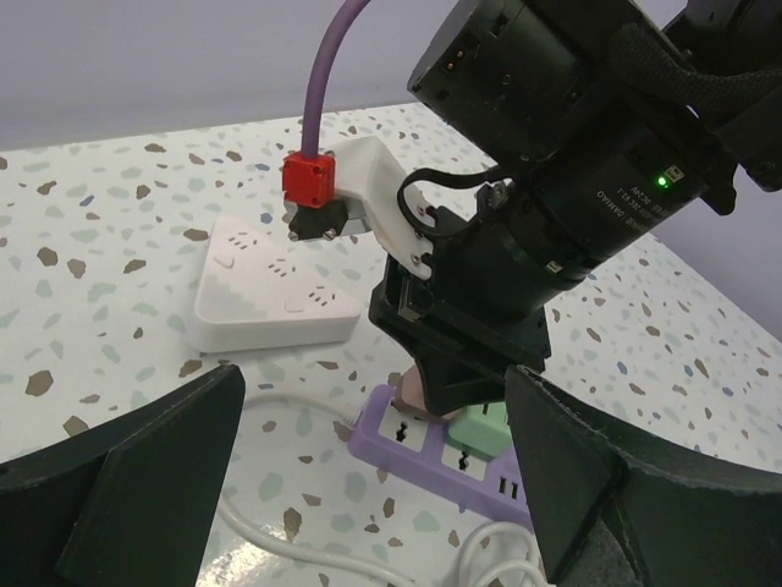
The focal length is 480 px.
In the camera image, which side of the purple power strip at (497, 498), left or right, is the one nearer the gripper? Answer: left
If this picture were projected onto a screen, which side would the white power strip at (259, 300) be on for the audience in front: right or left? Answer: left
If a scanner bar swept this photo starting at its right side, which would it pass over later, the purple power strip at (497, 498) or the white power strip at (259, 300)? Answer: the white power strip
